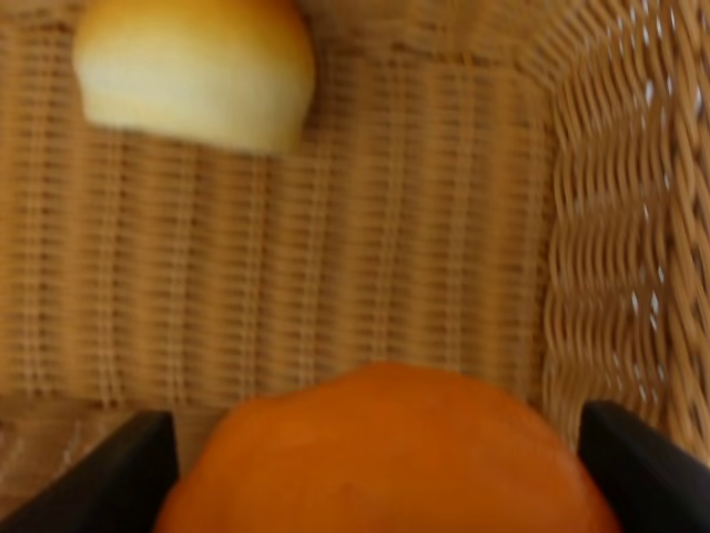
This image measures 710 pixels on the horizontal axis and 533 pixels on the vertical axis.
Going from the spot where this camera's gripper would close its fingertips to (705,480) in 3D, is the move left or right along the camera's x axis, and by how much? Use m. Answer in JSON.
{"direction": "right", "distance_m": 0.043}

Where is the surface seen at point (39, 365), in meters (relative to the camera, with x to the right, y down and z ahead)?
(-0.110, 0.033, 0.238)

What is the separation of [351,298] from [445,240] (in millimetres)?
41

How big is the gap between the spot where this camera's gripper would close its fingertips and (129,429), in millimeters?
43

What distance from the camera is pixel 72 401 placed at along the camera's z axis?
241mm

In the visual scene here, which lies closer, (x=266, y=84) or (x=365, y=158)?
(x=266, y=84)

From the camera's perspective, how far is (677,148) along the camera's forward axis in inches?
7.52

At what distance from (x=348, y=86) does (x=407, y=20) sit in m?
0.032

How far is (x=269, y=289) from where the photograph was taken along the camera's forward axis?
243 mm

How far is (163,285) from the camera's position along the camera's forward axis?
24.2cm

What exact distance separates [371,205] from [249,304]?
0.189 feet

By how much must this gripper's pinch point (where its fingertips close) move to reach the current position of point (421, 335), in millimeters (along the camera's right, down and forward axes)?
(20, -7, 122)

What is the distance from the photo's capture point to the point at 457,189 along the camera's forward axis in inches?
9.75

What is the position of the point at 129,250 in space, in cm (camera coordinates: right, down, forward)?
(-8.1, -0.7, 24.3)

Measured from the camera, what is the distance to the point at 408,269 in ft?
0.811

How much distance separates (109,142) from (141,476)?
0.165 meters

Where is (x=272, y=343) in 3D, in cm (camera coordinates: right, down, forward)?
(-2.9, 2.6, 24.0)

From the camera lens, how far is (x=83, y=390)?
0.238m

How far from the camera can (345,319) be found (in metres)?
0.242

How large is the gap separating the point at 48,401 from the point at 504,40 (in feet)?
0.657

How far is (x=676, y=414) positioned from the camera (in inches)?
7.55

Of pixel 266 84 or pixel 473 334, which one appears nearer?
pixel 266 84

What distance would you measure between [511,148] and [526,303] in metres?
0.057
